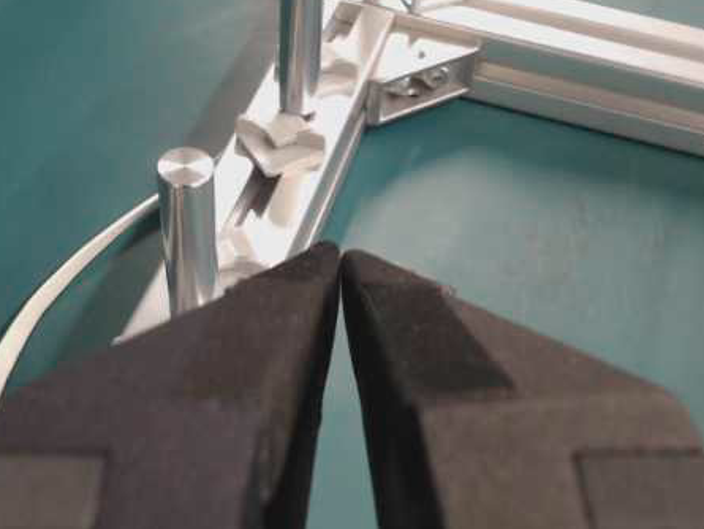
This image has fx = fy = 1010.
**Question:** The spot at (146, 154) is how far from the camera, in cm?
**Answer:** Roughly 32.3 centimeters.

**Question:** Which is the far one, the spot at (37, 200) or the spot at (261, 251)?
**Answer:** Looks like the spot at (37, 200).

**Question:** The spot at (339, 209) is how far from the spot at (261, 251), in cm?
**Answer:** Looks like 5.8 centimeters.

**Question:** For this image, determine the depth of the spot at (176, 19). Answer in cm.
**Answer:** I'd say 37.0 centimeters.

